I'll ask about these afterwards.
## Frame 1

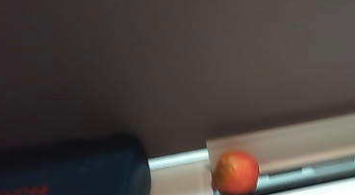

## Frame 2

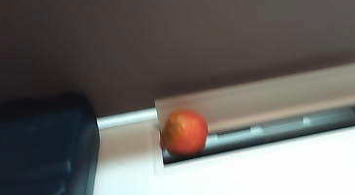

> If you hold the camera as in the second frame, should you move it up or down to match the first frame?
Up
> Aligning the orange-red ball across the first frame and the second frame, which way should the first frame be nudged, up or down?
Up
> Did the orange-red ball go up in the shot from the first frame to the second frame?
Yes
